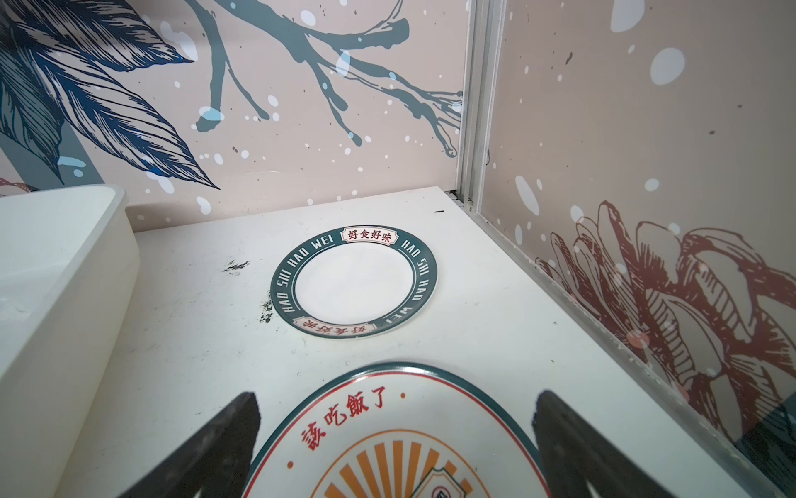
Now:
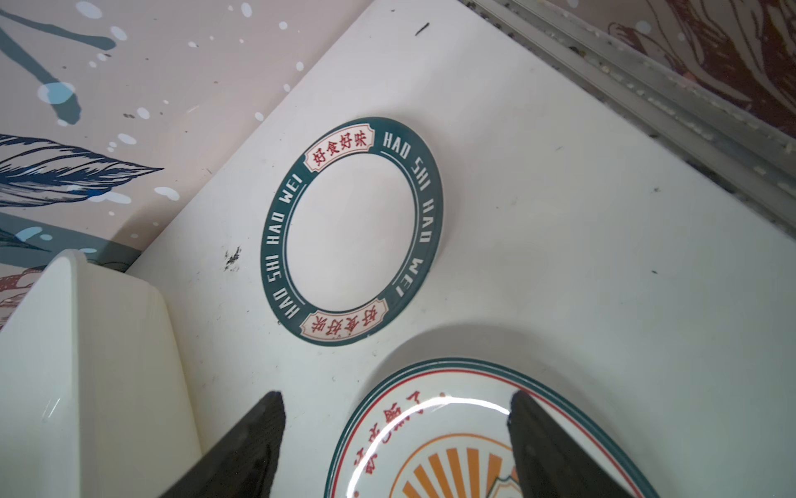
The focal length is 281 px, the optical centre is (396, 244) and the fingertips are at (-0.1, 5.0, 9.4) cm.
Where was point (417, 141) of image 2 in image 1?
[427, 251]
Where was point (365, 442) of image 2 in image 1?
[320, 418]
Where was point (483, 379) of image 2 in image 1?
[444, 387]
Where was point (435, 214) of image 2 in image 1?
[427, 287]
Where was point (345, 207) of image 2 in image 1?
[358, 267]
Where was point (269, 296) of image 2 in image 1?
[273, 293]
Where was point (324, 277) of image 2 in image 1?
[325, 298]
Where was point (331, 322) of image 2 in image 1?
[321, 326]
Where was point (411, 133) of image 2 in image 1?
[424, 246]
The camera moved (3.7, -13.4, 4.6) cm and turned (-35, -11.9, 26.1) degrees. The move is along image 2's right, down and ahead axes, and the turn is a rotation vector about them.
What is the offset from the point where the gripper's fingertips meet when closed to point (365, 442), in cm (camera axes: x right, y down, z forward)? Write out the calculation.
Match in image 1: (320, 418)
Lens distortion: small
Corrected for the turn = (320, 418) rotated by (35, 11.9, -26.1) degrees = (421, 232)
Parallax in y = 232 - 442 = -210 px
Pixels from centre = 232 - 244 = -12 px
Depth = (focal length × move down - pixels from centre × move ahead) / parallax = (281 × (-13.4) - (-12) × 4.6) / (-210) = (-3765.4 - (-55.2)) / (-210) = -3710.2 / (-210) = 17.7 cm
Right of the camera ≈ -1.9 cm
Down from the camera ≈ 11.7 cm
Offset = (right, down, depth) - fingertips = (-1.9, 11.7, 17.7) - (-0.1, 5.0, 9.4) = (-1.8, 6.7, 8.3) cm
If I closed now, would that point be between the fingertips? no
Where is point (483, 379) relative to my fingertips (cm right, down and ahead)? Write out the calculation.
Match in image 1: (444, 387)
Lens distortion: small
Corrected for the turn = (444, 387) rotated by (35, 11.9, -26.1) degrees = (520, 164)
Parallax in y = 164 - 379 = -215 px
Pixels from centre = 164 - 244 = -80 px
Depth = (focal length × move down - pixels from centre × move ahead) / parallax = (281 × (-13.4) - (-80) × 4.6) / (-215) = (-3765.4 - (-368)) / (-215) = -3397.4 / (-215) = 15.8 cm
Right of the camera ≈ 4.9 cm
Down from the camera ≈ 7.1 cm
Offset = (right, down, depth) - fingertips = (4.9, 7.1, 15.8) - (-0.1, 5.0, 9.4) = (5.0, 2.1, 6.4) cm
If I closed now, would that point be between the fingertips? no
